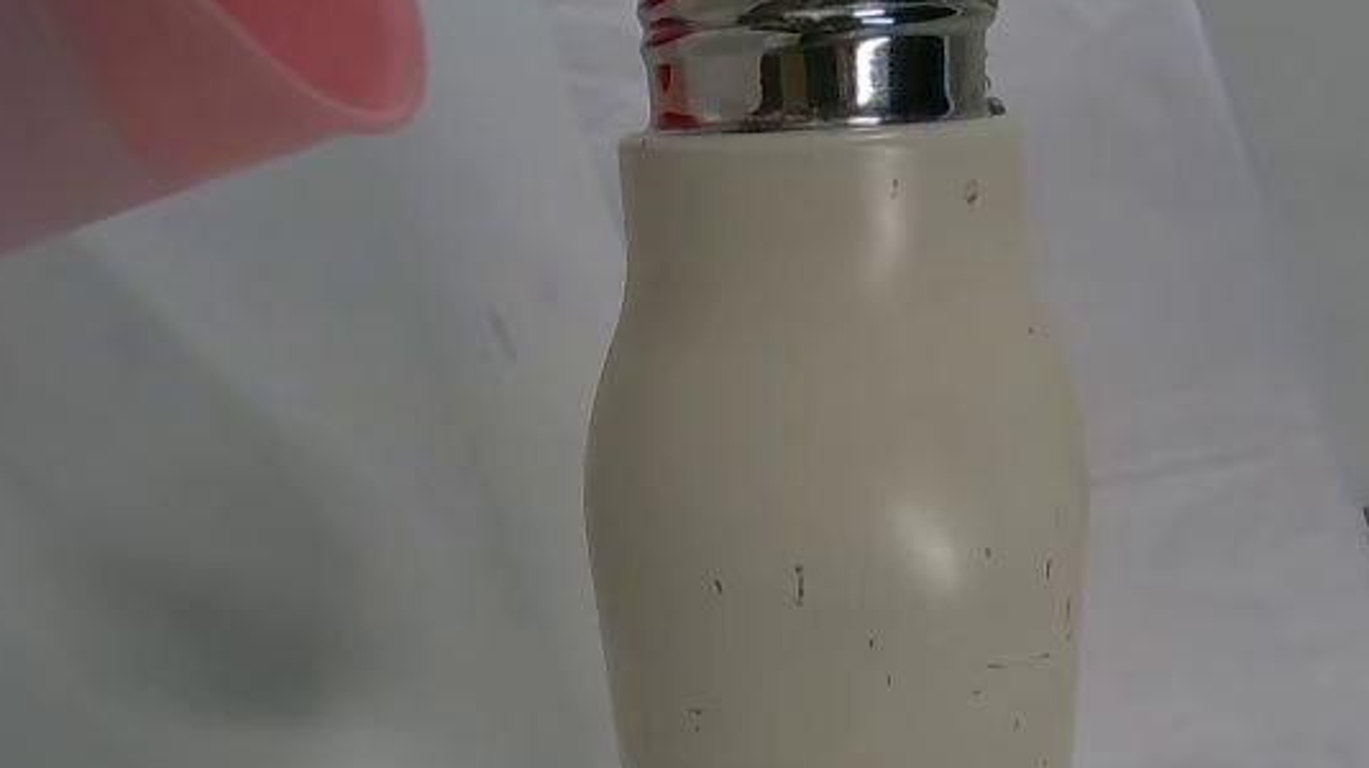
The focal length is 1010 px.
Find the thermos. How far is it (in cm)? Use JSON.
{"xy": [840, 584], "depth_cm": 11.1}
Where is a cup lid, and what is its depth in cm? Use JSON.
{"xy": [167, 47], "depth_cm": 10.9}
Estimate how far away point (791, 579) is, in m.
0.111
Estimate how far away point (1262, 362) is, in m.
0.516
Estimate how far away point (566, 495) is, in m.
0.354
